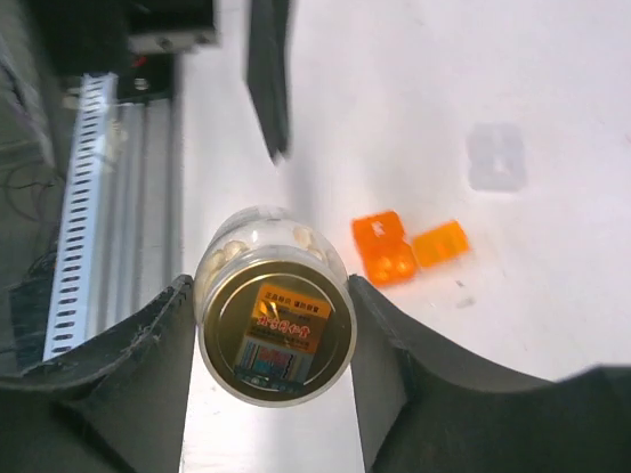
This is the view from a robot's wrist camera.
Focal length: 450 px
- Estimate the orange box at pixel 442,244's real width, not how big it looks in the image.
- Roughly 1.0 inches.
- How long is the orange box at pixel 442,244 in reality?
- 1.6 inches or so.
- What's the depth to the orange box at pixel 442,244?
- It's roughly 13.4 inches from the lens.
